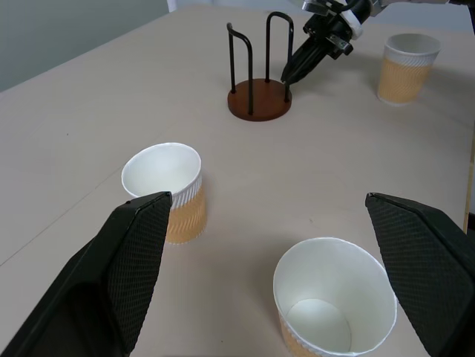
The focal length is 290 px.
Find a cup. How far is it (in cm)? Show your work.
Position in the image: (168, 166)
Edges: (144, 149), (204, 226)
Size in the image = sqrt((204 - 144)^2 + (226 - 149)^2) = 98 px
Physical size ≈ 9.8 cm
Distance from the camera = focal length * physical size / size in the image = 290 * 9.8 / 98 = 29.0 cm
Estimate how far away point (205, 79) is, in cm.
52.9
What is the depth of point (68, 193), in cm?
36.2
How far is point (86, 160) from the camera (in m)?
0.404
